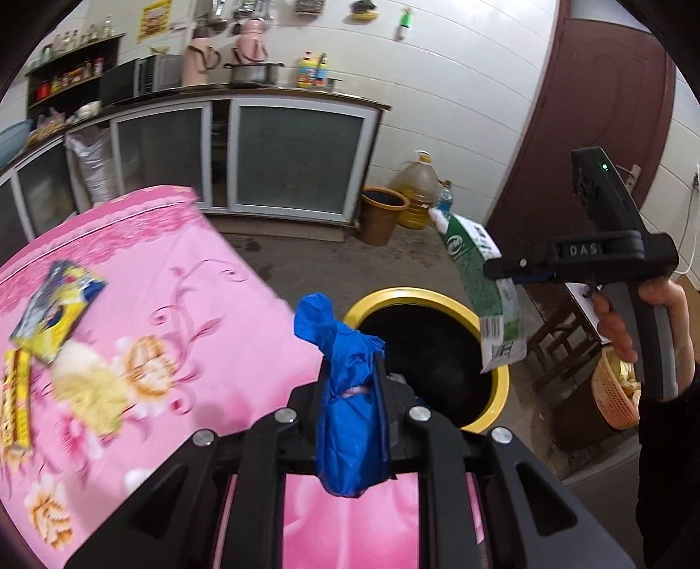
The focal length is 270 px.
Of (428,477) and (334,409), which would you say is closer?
(428,477)

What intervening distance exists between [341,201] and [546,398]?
1.363 metres

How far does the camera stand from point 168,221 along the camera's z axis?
396 millimetres

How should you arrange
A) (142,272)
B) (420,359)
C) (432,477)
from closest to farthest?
(432,477) < (142,272) < (420,359)

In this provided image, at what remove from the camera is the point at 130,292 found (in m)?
0.273

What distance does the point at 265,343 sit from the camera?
27.8 centimetres

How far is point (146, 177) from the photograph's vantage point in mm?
1009

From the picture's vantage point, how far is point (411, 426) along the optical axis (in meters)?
0.073

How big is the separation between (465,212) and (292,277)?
1514mm

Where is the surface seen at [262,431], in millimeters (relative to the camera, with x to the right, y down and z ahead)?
(-25, 39, 68)

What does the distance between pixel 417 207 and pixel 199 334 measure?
1619mm

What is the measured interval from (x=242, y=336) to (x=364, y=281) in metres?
0.986

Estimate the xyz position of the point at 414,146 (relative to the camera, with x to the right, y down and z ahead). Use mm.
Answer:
(424, -1002, 1554)

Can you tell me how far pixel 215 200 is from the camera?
119.2 centimetres

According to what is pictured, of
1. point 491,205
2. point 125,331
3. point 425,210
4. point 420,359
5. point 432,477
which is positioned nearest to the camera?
point 432,477

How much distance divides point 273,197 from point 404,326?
3.280ft

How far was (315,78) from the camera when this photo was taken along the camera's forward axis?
44.31 inches

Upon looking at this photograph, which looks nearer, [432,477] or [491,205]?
[432,477]

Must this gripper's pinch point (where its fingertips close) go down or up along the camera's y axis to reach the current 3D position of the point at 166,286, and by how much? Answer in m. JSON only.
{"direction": "up", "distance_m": 0.050}

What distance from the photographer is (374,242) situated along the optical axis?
1456 millimetres

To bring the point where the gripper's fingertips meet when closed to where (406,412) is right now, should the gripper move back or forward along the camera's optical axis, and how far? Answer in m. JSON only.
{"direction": "back", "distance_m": 0.051}

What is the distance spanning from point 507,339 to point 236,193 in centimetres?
128.8

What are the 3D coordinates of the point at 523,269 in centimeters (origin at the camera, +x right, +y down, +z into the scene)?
(13.6, -2.2, 18.1)

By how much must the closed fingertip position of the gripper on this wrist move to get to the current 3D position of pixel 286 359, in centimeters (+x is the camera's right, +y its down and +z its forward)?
(-6.6, 2.9, 13.9)

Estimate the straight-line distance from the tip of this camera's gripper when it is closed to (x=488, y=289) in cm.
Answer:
15.2

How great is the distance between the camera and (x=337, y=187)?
1.191 metres

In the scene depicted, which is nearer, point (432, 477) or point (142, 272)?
point (432, 477)
